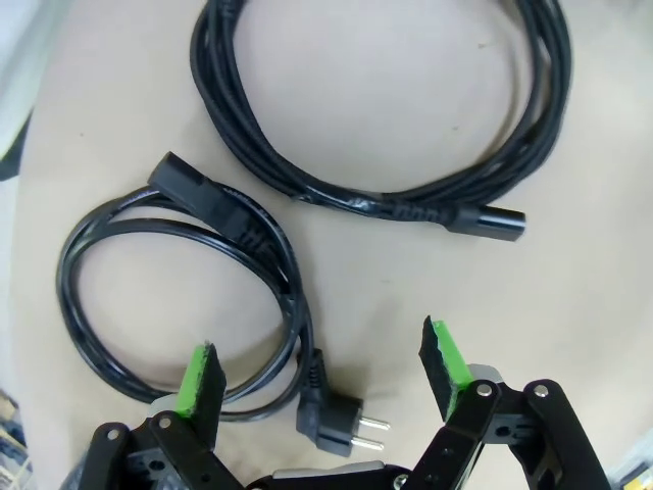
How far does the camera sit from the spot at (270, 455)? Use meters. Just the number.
0.242
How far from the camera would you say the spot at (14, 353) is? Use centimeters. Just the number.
22.1
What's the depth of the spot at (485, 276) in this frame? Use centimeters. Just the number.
18.6
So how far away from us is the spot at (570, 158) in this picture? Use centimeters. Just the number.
16.1
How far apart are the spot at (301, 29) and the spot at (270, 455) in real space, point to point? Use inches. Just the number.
10.6
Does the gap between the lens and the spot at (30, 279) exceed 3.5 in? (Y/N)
Y
